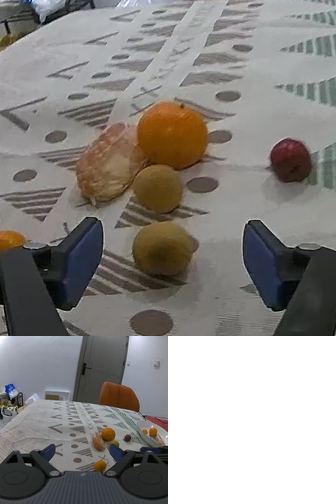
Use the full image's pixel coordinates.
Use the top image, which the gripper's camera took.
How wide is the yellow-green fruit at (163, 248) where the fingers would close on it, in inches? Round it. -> 1in
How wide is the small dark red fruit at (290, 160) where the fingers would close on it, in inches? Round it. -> 1in
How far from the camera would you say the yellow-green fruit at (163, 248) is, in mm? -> 181mm
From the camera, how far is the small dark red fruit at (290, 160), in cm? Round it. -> 22cm
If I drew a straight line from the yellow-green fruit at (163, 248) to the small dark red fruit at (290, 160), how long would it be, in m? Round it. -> 0.09m
